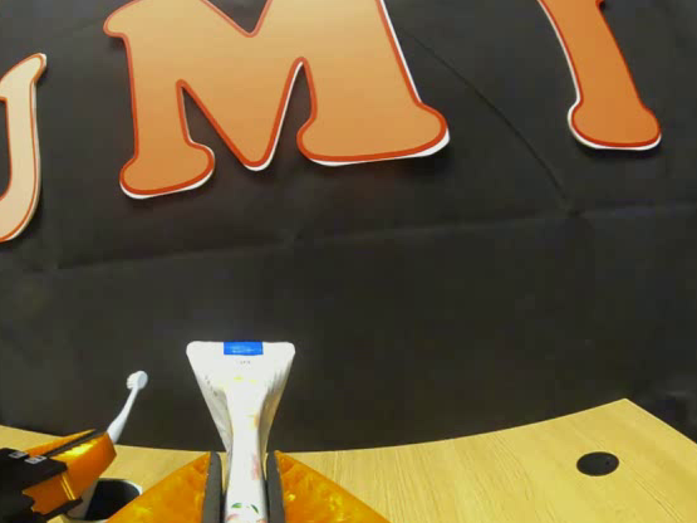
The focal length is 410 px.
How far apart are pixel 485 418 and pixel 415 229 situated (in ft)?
0.869

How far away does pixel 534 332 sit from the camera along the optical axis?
407 millimetres

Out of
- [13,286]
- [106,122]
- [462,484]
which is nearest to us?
[462,484]

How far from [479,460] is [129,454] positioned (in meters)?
0.483

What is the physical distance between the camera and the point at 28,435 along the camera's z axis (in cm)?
43.8

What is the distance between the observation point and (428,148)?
0.378 metres

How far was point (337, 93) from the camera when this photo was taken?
0.373 m

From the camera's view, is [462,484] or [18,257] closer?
[462,484]

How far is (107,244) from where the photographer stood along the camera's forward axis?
0.414m

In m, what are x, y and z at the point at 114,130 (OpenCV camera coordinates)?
(-0.263, -0.183, 0.392)

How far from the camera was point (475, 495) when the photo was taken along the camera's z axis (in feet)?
1.058

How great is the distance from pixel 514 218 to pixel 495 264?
0.056 m

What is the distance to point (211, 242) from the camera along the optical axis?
40.7 centimetres

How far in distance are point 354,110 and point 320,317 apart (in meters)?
0.242

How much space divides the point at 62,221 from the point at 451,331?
19.30 inches

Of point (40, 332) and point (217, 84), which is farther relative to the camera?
point (40, 332)

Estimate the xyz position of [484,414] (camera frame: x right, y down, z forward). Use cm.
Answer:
(17.2, 19.7, 43.0)

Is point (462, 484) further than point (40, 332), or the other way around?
point (40, 332)

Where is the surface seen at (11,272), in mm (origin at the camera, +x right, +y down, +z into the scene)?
(-477, 12, 428)

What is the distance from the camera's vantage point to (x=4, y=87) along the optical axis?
391mm

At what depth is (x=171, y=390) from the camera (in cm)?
43.7

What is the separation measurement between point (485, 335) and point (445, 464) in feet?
0.547

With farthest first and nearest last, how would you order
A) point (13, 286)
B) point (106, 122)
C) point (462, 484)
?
point (13, 286) → point (106, 122) → point (462, 484)
